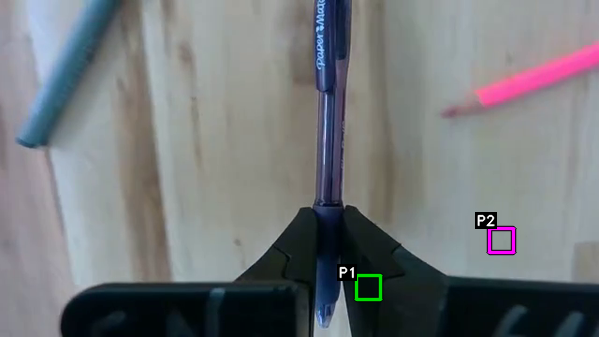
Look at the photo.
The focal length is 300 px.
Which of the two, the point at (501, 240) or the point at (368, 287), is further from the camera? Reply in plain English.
The point at (501, 240) is further away.
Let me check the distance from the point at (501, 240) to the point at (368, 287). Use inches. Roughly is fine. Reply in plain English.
It's about 4 inches.
